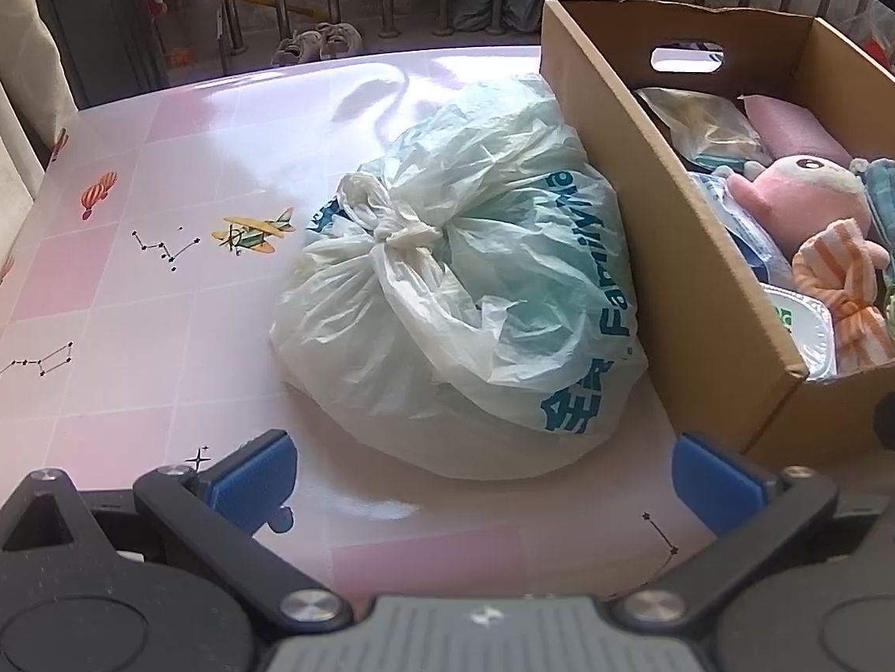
[request] In this picture, how far from the camera is the bag seen at (454, 314) (inches)? Leave out the unit.
[reply] 10.8
[request] For a 4in opening, is the bag seen at (454, 314) narrow enough?
[reply] No.
[request] Looking at this photo, what's the depth of the cardboard box seen at (724, 364) (inches)? Leave out the unit.
[reply] 9.8
